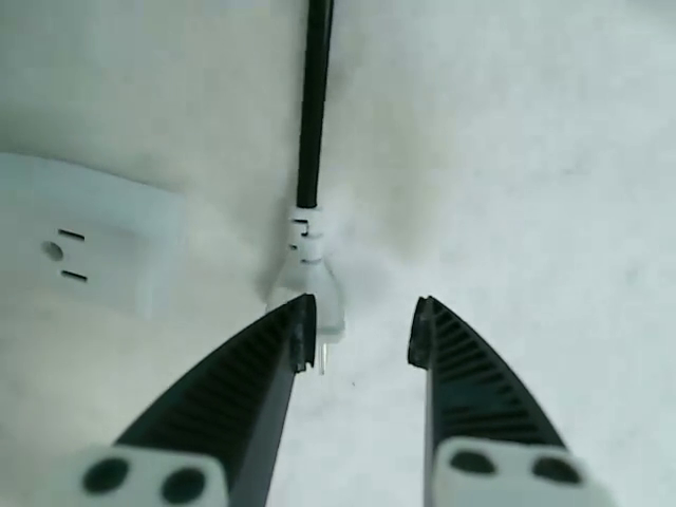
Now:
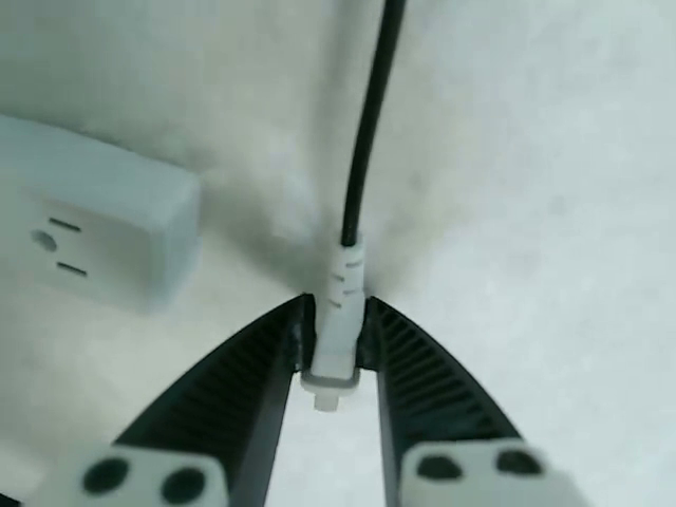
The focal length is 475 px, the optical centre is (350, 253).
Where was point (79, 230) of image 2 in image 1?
[83, 239]
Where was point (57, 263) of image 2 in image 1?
[61, 271]
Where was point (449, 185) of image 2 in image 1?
[387, 191]
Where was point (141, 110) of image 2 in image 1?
[129, 143]
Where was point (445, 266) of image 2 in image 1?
[392, 263]
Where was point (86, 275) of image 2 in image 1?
[86, 280]
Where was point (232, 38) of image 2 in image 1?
[204, 81]
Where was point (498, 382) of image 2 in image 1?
hidden
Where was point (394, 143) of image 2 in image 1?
[339, 158]
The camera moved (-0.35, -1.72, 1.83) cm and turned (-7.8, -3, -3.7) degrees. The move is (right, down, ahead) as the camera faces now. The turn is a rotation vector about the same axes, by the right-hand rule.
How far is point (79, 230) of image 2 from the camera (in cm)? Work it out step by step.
In image 1: (83, 239)
Lens distortion: small
Corrected for the turn = (83, 239) rotated by (7.8, 3, 3.7) degrees = (114, 159)
Disparity in y = 159 - 230 = -71 px
Pixels from centre = 159 - 253 = -94 px
Depth = (focal length · move down - pixels from centre · move ahead) / disparity = (475 · (-1.72) - (-94) · 1.83) / (-71) = (-817 - (-172.02)) / (-71) = -644.98 / (-71) = 9.1 cm
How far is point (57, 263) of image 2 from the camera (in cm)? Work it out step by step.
In image 1: (61, 271)
Lens distortion: small
Corrected for the turn = (61, 271) rotated by (7.8, 3, 3.7) degrees = (94, 189)
Disparity in y = 189 - 263 = -74 px
Pixels from centre = 189 - 253 = -64 px
Depth = (focal length · move down - pixels from centre · move ahead) / disparity = (475 · (-1.72) - (-64) · 1.83) / (-74) = (-817 - (-117.12)) / (-74) = -699.88 / (-74) = 9.5 cm
